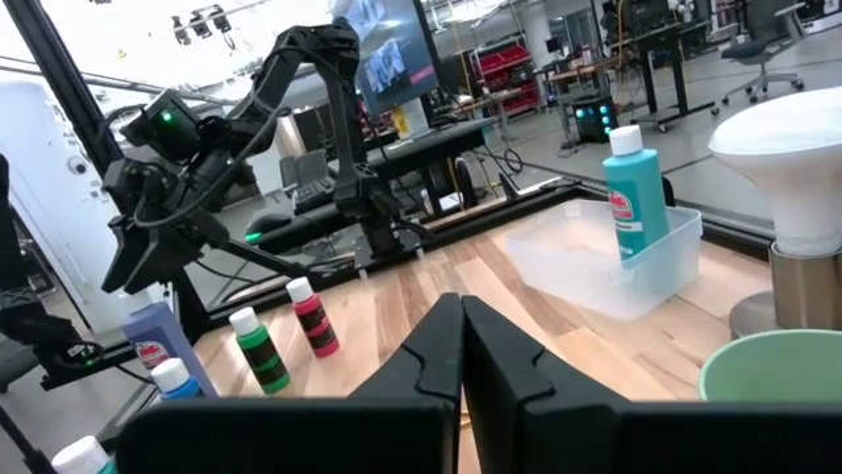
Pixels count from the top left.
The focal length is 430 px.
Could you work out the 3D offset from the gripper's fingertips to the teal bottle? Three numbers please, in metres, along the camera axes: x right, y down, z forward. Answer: (0.187, -0.082, 0.283)
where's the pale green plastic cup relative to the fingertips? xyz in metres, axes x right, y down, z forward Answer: (0.149, 0.038, 0.077)
